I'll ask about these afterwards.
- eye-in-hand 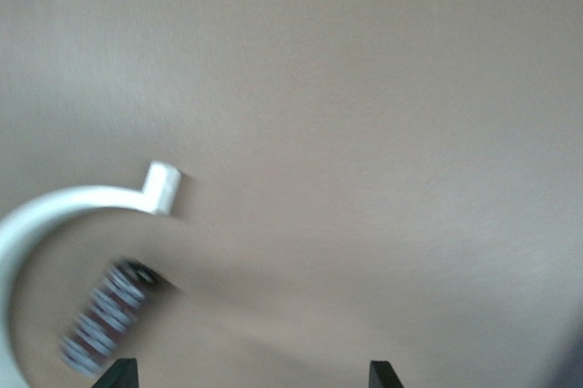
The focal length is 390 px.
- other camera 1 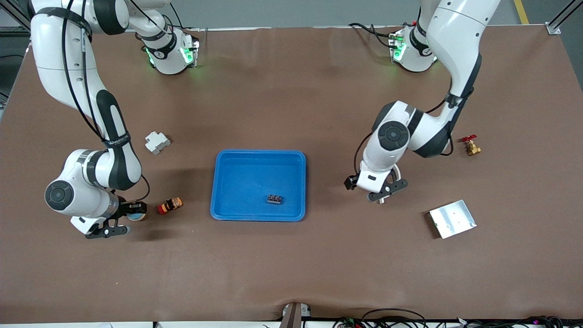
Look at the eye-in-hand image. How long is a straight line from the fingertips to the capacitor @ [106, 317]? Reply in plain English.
Distance from the fingertips to the capacitor @ [106, 317]: 0.094 m.

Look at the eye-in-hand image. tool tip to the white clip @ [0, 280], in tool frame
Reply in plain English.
In gripper coordinates, the offset from the fingertips to the white clip @ [0, 280] is 0.155 m to the left, 0.028 m up and 0.070 m forward.

